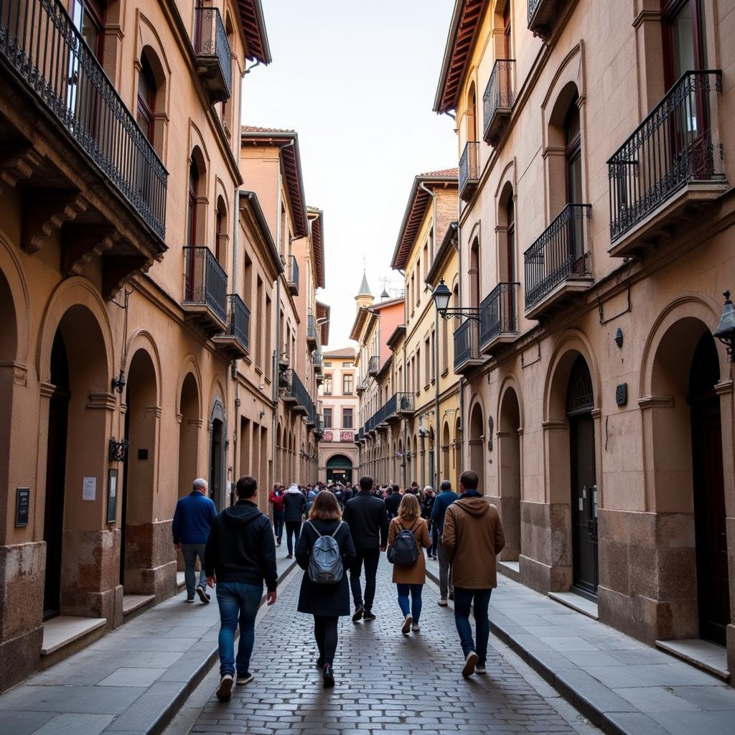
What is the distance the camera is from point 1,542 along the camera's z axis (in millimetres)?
6977

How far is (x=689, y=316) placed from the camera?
8094 millimetres

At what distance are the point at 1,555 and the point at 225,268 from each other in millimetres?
11305

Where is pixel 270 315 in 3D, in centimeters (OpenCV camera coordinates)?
(-313, -167, 2672)

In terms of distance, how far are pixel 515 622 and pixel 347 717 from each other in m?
4.32

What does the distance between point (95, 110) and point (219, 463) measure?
10.3 metres

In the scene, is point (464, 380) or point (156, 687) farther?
point (464, 380)

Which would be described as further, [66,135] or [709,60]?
[709,60]

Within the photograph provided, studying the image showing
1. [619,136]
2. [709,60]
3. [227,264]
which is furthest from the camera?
[227,264]

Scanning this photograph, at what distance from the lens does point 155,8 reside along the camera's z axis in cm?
1168

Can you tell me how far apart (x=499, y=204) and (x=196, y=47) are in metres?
6.66

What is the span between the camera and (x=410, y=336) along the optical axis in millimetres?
36719

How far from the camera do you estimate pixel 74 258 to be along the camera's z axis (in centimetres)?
825

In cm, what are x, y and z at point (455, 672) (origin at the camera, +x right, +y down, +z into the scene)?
(85, 296, 805)

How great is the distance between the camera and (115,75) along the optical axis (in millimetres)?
9922

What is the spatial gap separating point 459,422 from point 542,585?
10.1m

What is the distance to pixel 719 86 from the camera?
24.4 ft

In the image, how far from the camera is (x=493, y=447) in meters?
17.5

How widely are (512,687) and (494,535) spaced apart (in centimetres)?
147

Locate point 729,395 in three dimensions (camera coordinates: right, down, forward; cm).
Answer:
(315, 24, 724)

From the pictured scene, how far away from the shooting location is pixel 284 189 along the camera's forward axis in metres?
30.8

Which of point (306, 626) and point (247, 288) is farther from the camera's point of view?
point (247, 288)

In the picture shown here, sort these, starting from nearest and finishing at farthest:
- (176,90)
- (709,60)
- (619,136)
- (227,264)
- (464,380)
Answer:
(709,60)
(619,136)
(176,90)
(227,264)
(464,380)
